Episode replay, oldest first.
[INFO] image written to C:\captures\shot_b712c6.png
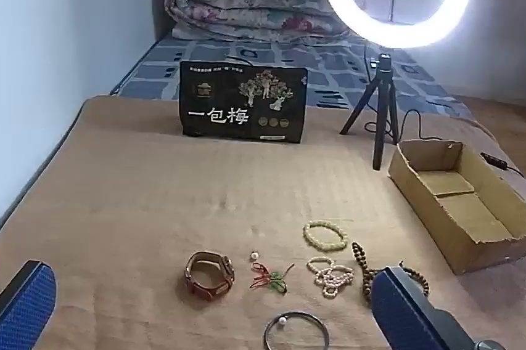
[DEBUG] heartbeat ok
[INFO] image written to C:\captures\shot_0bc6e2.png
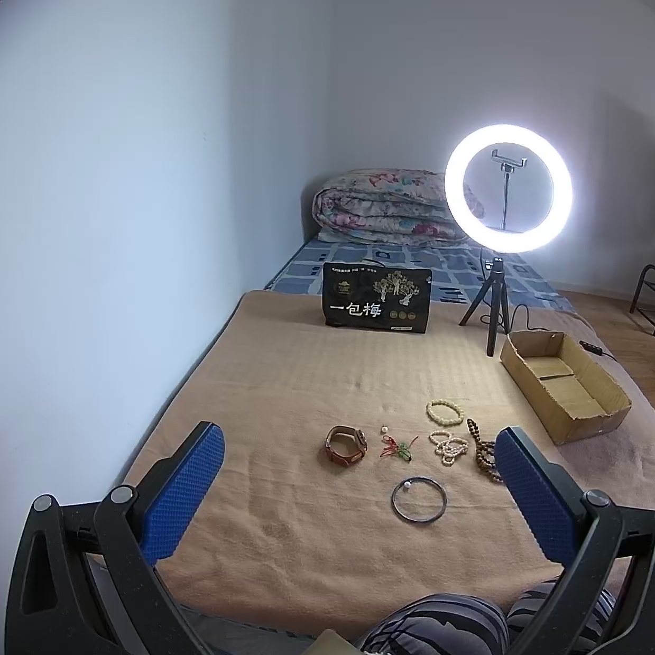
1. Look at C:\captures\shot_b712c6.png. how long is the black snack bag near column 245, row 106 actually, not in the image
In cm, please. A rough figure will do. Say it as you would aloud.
Twenty-four centimetres
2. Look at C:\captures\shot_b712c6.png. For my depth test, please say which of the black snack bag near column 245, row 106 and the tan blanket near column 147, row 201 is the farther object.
The black snack bag
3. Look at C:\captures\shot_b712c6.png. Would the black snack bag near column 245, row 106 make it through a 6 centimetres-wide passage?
No
